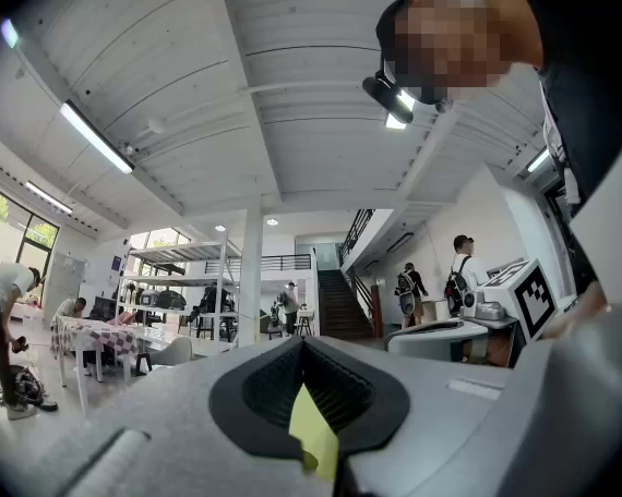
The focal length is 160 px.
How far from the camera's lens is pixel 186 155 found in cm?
178.3

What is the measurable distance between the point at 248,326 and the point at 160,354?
110.9cm

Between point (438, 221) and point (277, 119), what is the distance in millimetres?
3903

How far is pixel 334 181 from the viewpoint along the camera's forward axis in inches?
104.15

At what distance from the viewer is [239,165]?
2.14 meters

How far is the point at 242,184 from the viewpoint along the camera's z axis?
8.295ft

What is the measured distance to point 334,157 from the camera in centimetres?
218.4

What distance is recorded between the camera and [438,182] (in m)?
2.55

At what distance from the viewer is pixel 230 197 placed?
2796mm

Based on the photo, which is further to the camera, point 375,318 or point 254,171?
point 375,318

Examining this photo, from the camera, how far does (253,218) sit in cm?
260.5

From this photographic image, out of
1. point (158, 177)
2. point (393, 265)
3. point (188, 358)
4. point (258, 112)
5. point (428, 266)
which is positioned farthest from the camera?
point (393, 265)

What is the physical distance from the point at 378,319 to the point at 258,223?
3767mm

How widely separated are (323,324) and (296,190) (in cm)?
352.5

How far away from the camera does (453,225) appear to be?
2.92 m

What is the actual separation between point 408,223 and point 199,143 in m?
4.71

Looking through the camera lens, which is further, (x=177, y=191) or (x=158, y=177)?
(x=177, y=191)

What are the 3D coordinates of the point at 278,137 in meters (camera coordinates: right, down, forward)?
(-0.387, -1.395, 1.836)

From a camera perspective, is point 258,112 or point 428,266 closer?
point 258,112

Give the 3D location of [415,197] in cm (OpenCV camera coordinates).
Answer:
(195.7, -96.7, 278.1)

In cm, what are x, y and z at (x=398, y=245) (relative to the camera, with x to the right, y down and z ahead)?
(256.5, -9.8, 452.8)

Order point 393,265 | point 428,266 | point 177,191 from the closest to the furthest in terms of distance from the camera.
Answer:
point 177,191, point 428,266, point 393,265

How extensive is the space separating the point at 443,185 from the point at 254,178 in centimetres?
342.1
